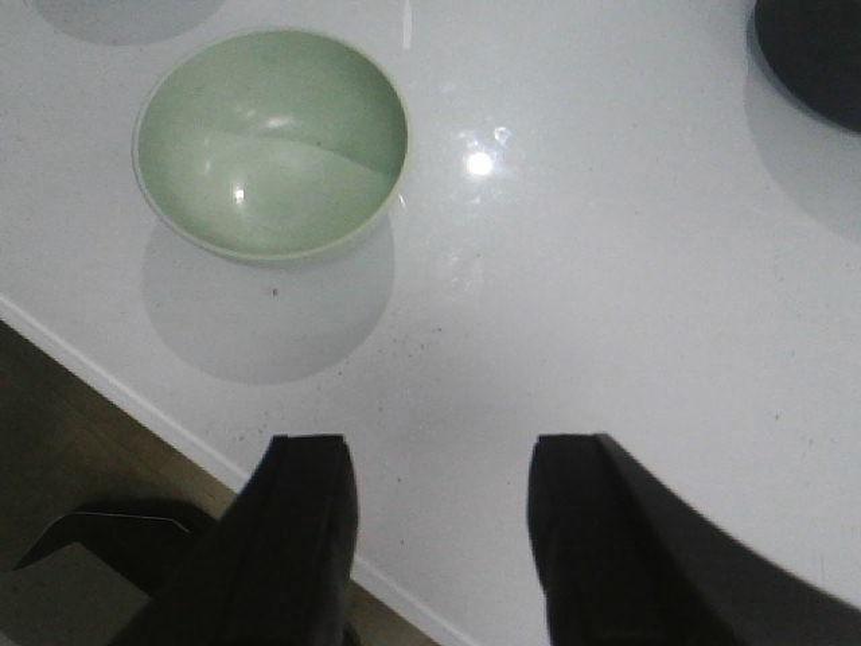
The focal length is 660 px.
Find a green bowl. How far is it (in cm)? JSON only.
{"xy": [271, 141], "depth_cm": 38.8}
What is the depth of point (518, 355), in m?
0.354
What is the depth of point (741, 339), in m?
0.363
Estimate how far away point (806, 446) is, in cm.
34.4
